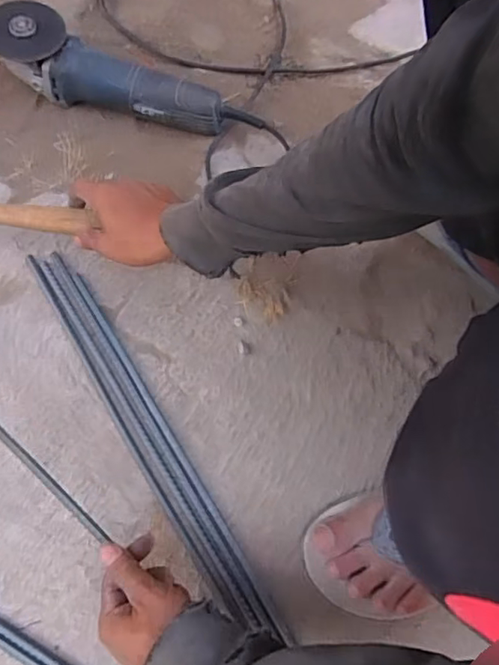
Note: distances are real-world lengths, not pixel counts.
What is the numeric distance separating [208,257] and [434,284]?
0.310 metres

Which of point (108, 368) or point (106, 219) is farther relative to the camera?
point (108, 368)

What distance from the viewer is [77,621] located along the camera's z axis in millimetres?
520

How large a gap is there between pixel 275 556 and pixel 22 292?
1.279 ft

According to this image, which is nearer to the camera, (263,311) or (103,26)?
(263,311)

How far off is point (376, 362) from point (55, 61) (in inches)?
20.21

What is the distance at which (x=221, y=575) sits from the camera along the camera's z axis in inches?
20.98

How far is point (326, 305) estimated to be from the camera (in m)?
0.629

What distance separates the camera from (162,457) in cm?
56.2

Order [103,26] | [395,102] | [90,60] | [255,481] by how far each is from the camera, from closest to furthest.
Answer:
[395,102] < [255,481] < [90,60] < [103,26]

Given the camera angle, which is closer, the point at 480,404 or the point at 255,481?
the point at 480,404

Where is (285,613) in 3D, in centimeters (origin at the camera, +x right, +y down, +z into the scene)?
(3.3, 25.8, 52.3)

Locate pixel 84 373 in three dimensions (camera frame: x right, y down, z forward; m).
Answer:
(-0.179, 0.044, 0.585)

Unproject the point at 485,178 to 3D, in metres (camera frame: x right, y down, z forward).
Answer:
(0.140, -0.092, 0.325)

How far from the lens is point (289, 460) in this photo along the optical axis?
0.567 metres

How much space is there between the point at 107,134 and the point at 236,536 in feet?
1.643

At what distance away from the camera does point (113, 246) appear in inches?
19.44

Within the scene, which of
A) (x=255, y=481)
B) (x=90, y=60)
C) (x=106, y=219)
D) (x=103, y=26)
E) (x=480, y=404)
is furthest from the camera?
(x=103, y=26)

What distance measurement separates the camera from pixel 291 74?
0.725 metres

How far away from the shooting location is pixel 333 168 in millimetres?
378

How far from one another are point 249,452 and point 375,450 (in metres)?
0.130

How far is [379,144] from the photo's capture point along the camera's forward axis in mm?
355

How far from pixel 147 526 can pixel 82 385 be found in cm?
15.9
